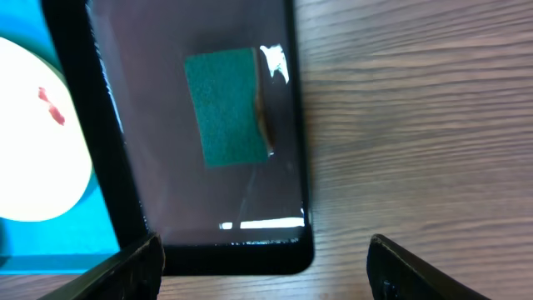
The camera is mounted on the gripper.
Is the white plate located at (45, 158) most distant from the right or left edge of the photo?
Right.
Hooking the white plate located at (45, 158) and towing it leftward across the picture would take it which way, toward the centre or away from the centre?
Away from the centre.
